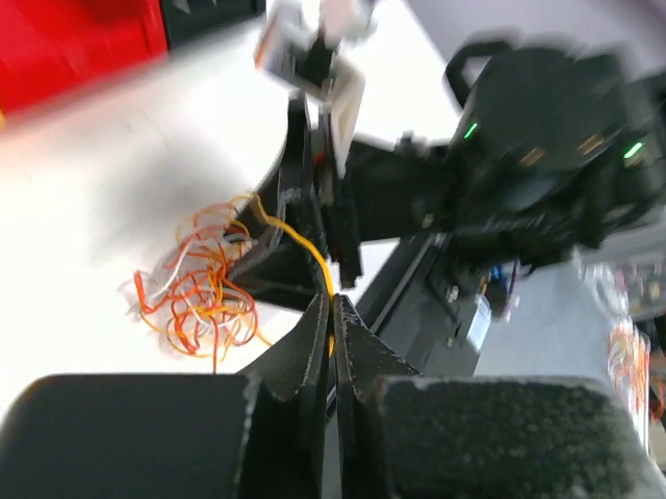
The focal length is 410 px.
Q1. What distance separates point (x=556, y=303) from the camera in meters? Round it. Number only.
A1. 0.64

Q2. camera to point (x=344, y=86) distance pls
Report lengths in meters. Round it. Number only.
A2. 0.18

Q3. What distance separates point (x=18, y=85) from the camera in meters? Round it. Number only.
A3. 0.22

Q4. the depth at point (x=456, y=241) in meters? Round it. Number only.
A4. 0.50

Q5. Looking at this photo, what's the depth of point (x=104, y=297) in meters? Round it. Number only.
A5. 0.26

